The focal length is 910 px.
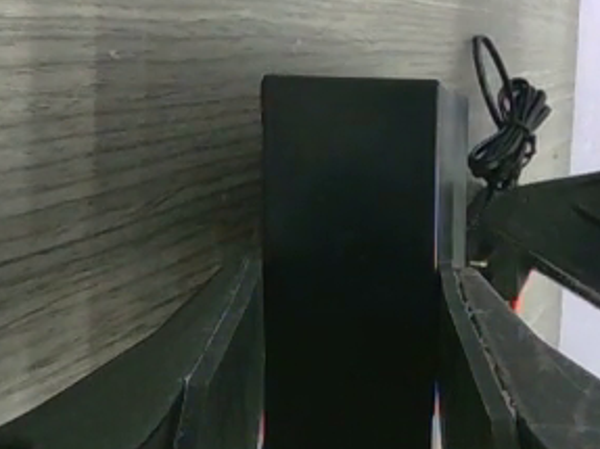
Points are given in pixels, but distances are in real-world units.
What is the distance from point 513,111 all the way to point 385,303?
277 millimetres

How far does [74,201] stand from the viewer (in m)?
0.15

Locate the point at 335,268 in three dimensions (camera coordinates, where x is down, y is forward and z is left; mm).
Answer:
(7, 139, -6)

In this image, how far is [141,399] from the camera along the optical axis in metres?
0.09

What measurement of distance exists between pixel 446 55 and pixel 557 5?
0.801ft

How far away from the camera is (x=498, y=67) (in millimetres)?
410

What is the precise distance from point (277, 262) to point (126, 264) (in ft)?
0.13

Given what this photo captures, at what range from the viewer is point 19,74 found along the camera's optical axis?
13.7 cm

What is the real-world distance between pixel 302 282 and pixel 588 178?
217mm

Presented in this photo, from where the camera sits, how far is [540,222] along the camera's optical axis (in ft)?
1.08

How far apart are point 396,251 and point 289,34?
95 mm

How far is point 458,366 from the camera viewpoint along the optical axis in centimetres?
10.9

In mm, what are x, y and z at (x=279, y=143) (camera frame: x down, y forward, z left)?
(-13, 138, 3)

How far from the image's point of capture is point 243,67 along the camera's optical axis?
0.651 ft

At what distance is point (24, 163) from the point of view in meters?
0.14

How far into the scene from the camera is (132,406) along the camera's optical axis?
0.09 metres

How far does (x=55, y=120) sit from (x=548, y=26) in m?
0.43

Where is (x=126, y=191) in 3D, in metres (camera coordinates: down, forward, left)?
(-0.006, 0.164, 0.031)
